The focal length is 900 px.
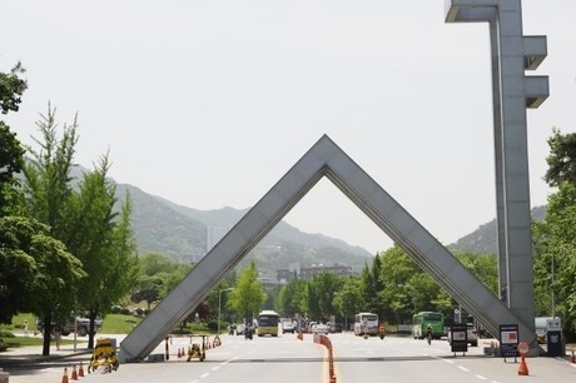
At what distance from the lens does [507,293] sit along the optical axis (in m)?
43.7

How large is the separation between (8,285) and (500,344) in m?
22.8

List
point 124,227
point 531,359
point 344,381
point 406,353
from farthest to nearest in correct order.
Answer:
point 124,227 > point 406,353 > point 531,359 > point 344,381

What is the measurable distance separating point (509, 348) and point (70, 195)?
27.4 metres

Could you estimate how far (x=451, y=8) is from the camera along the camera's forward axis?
4519 cm

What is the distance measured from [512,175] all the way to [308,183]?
1012 centimetres

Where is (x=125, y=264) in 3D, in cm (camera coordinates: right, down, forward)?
(-1097, 495, 6164)

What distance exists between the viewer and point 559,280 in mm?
53262

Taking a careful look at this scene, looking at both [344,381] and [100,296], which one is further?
[100,296]

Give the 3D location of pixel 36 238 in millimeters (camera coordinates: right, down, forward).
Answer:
(-12237, 2276, 44540)

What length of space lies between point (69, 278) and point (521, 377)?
24908 mm

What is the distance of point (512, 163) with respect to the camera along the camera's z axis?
4401 centimetres

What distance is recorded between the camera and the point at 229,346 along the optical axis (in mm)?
71410

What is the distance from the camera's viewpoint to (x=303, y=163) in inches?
1700

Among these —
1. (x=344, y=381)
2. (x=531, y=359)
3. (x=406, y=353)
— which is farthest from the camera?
(x=406, y=353)

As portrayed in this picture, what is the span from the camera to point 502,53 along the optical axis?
147ft

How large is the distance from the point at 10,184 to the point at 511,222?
25.9 metres

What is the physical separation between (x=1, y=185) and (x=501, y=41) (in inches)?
999

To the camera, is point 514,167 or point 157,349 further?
point 157,349

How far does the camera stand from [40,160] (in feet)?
177

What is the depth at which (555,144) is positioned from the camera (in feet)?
77.4

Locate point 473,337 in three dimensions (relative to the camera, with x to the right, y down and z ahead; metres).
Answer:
(13.59, 10.66, 65.44)

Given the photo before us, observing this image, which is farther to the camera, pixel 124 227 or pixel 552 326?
pixel 124 227
